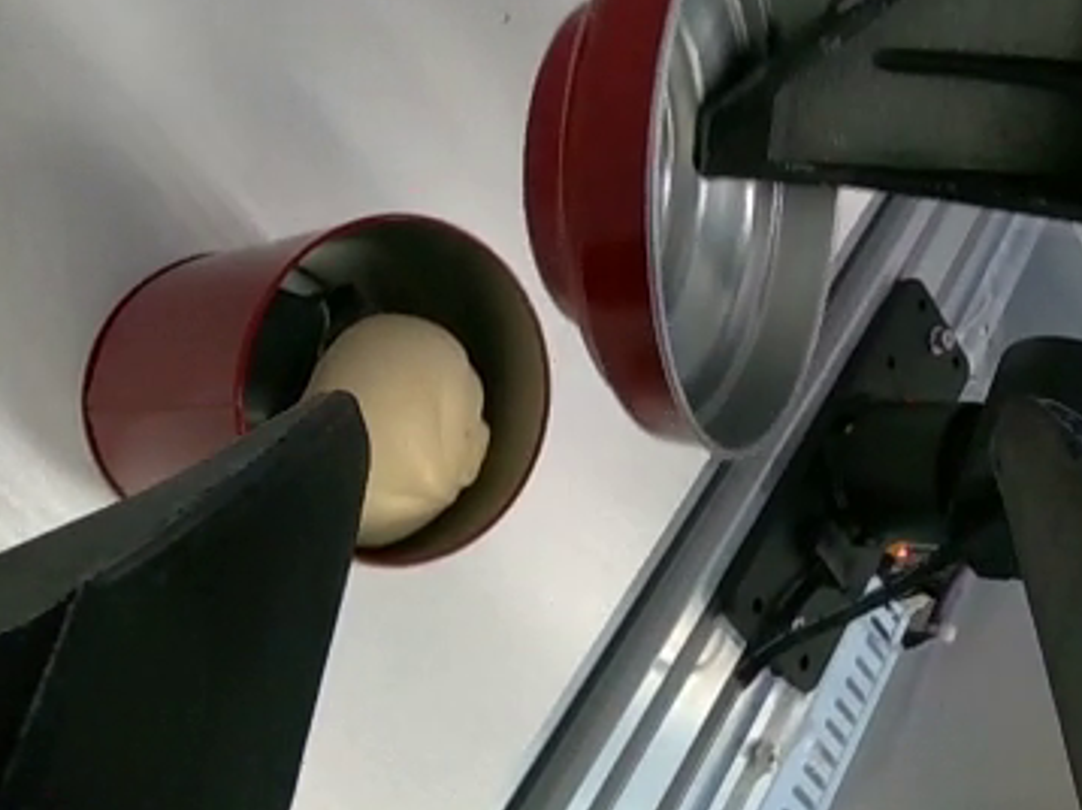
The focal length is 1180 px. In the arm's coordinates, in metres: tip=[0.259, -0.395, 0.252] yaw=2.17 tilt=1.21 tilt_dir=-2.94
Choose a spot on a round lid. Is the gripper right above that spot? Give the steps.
Round lid: pixel (687, 279)
Spot straight below the gripper: (62, 453)
Offset right in the image: about 0.036 m
Offset up in the image: about 0.028 m
Image right, in the arm's axes = (cos(yaw), sin(yaw)) = (cos(2.17), sin(2.17)) = (-0.564, 0.826)
Image up, in the arm's axes = (-sin(yaw), cos(yaw)) = (-0.826, -0.564)
Move = offset right * image right + offset up * image up = 0.036 * (-0.564, 0.826) + 0.028 * (-0.826, -0.564) = (-0.043, 0.014) m
Target = tip + move = (0.259, -0.395) + (-0.043, 0.014) = (0.216, -0.381) m
Distance to move = sqrt((-0.043)^2 + 0.014^2) = 0.045 m
Lined up (within 0.02 m)? 0.045 >= 0.02, so no
